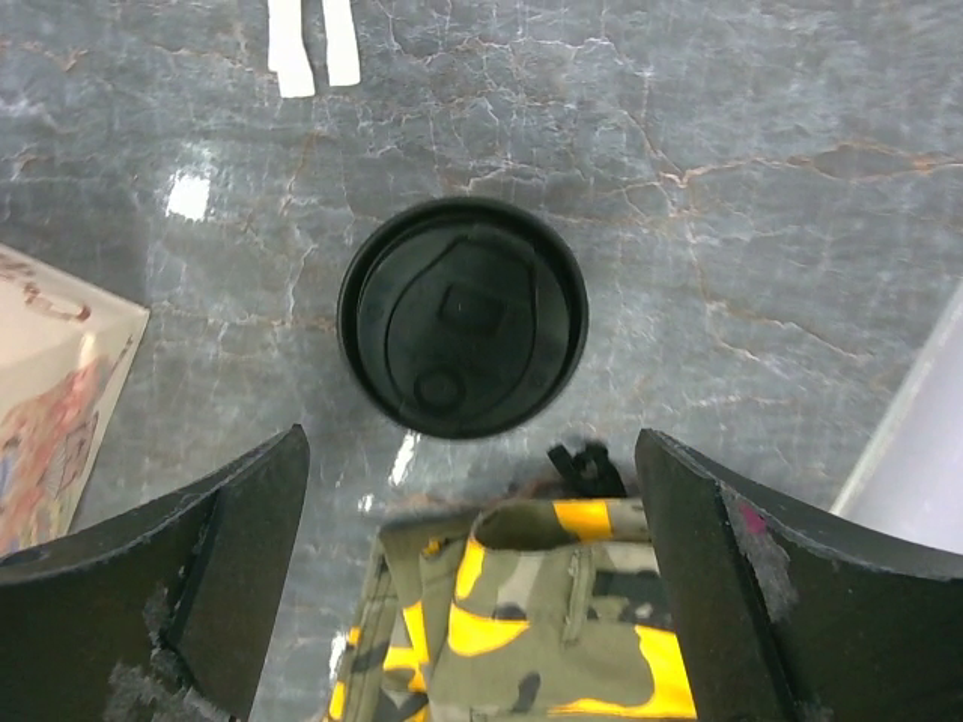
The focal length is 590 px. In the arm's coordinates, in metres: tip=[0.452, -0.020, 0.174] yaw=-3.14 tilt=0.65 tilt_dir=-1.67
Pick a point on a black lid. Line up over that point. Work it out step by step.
Black lid: at (462, 307)
Where the gripper would land: (460, 387)
Error right in the picture: about 0.001 m
Error up in the picture: about 0.028 m
Picture right, in the arm's axes = (cos(yaw), sin(yaw)) = (cos(-3.14), sin(-3.14)) = (-1.000, -0.002)
Picture up, in the arm's axes = (-sin(yaw), cos(yaw)) = (0.002, -1.000)
Move = error right * picture right + error up * picture up = 0.001 * (-1.000, -0.002) + 0.028 * (0.002, -1.000) = (-0.001, -0.028) m
Target = tip + move = (0.452, -0.020) + (-0.001, -0.028) = (0.451, -0.048) m
Distance to move = sqrt((-0.001)^2 + (-0.028)^2) = 0.028 m
Lined up before the move (within 0.02 m)? 0.028 >= 0.02, so no
